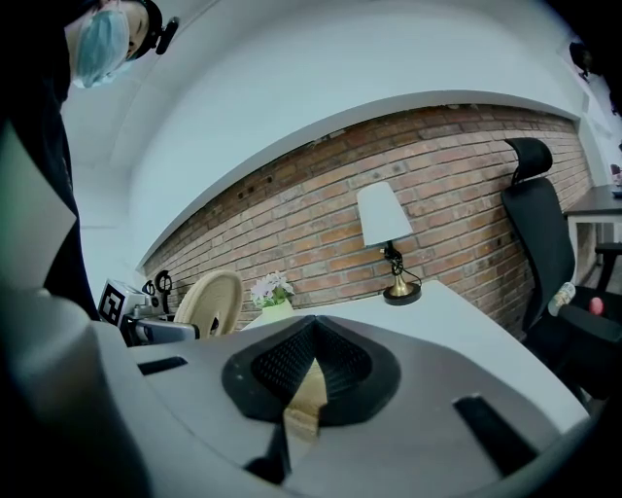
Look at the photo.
The camera's distance to the lamp @ [385, 228] comes out to 16in.
The depth of pixel [197, 203] is 28in.
Looking at the lid @ [208, 302] and pixel [397, 207], the camera sits closer to the lid @ [208, 302].
Pixel [426, 302] is at a depth of 14in.
Relative to the camera, pixel [269, 192] sits at a depth of 27in.
The distance of pixel [354, 149] from the lamp @ [385, 228] is about 15in.
Measured in 3D, the distance from pixel [397, 207] to the lid @ [208, 302] is 20in.
